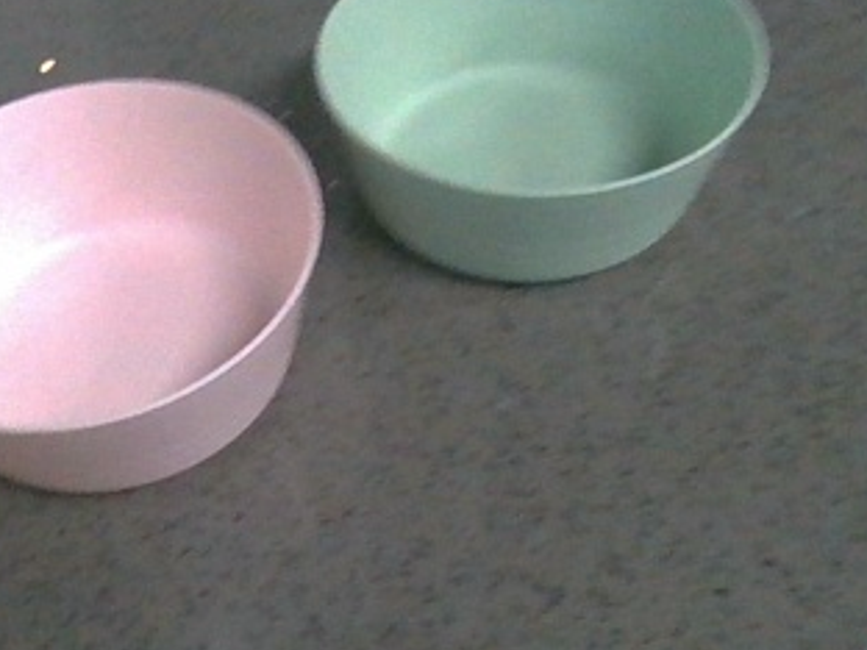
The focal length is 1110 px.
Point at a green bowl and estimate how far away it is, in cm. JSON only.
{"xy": [537, 87], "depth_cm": 34.7}
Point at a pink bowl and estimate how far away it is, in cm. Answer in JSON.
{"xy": [73, 281], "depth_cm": 31.7}
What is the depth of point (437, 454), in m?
0.277
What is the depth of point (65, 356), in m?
0.302
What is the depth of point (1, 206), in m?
0.310
